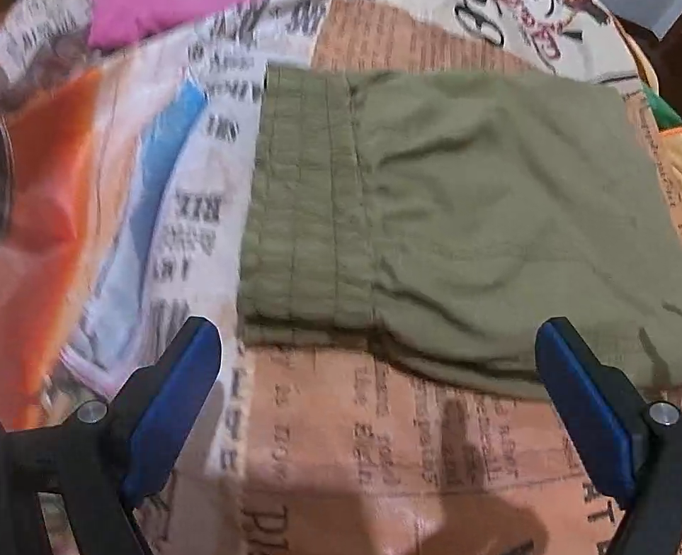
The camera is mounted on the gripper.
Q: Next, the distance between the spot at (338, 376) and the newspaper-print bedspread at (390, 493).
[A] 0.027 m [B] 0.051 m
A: B
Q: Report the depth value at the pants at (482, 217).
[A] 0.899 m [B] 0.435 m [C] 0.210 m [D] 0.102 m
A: C
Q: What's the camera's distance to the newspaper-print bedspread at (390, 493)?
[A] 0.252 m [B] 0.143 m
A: B
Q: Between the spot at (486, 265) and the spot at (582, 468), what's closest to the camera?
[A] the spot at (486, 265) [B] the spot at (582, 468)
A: B
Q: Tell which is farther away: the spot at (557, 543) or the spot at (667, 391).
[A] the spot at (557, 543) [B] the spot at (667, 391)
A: B
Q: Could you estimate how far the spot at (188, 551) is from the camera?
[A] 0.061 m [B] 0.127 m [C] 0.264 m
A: B
